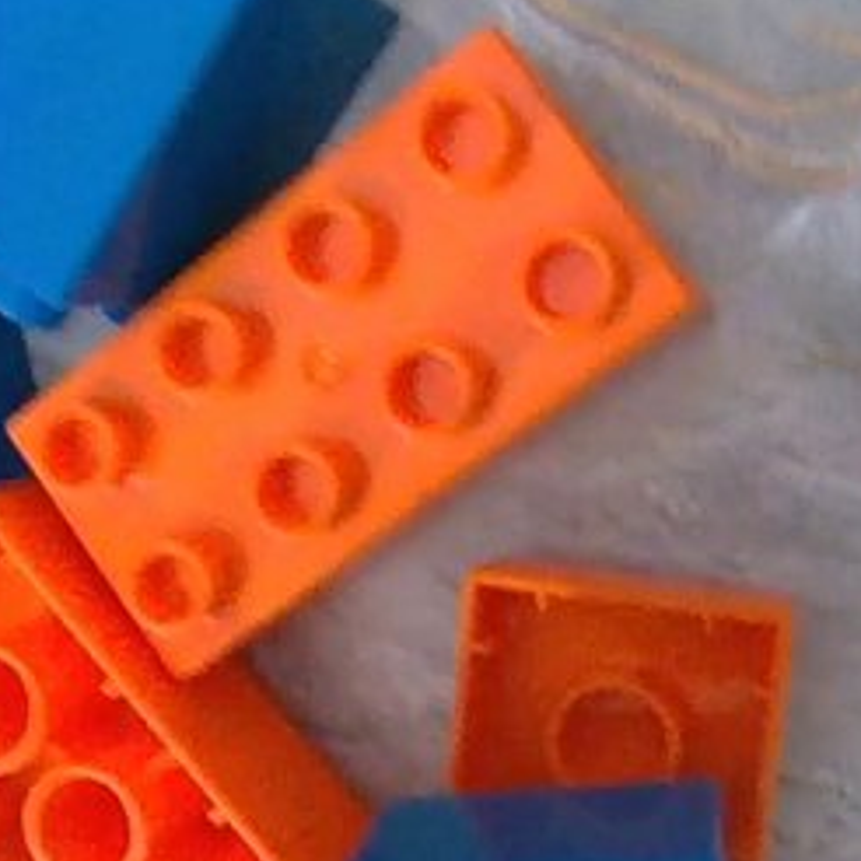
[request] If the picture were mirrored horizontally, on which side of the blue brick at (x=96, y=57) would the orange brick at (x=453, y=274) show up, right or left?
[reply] left
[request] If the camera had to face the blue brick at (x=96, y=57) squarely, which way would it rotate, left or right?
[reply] left
